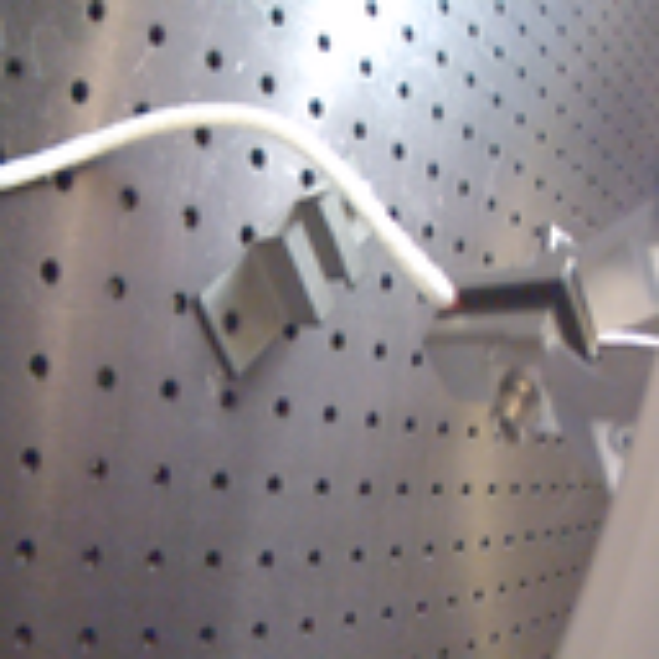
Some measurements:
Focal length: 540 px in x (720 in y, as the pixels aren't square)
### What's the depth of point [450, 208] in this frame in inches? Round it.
11 inches

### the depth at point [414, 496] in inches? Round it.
10 inches

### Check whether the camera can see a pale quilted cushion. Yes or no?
no

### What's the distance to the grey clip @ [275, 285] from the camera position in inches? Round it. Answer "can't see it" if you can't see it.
8 inches

